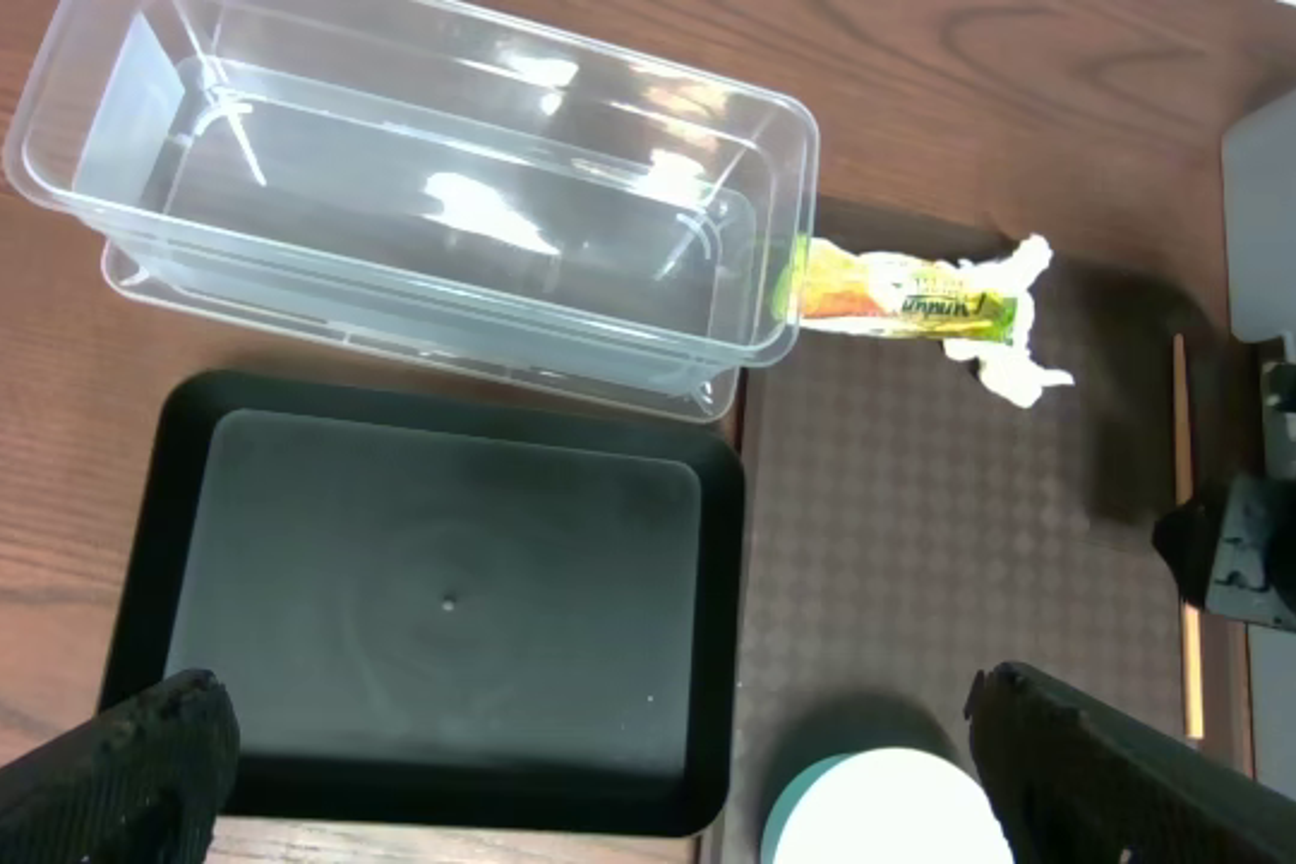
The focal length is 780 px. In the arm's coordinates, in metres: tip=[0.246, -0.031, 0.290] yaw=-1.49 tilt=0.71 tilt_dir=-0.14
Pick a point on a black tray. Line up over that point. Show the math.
Black tray: pixel (438, 567)
Going straight down, the gripper lands at: (475, 639)
Error right in the image ≈ -0.019 m
Error up in the image ≈ 0.034 m
Image right, in the arm's axes = (cos(yaw), sin(yaw)) = (cos(-1.49), sin(-1.49)) = (0.081, -0.997)
Image up, in the arm's axes = (-sin(yaw), cos(yaw)) = (0.997, 0.081)
Move = error right * image right + error up * image up = -0.019 * (0.081, -0.997) + 0.034 * (0.997, 0.081) = (0.032, 0.022) m
Target = tip + move = (0.246, -0.031) + (0.032, 0.022) = (0.278, -0.009) m
Length of the move = sqrt(0.032^2 + 0.022^2) = 0.039 m
Lined up to begin with (within 0.02 m)? 0.039 >= 0.02, so no
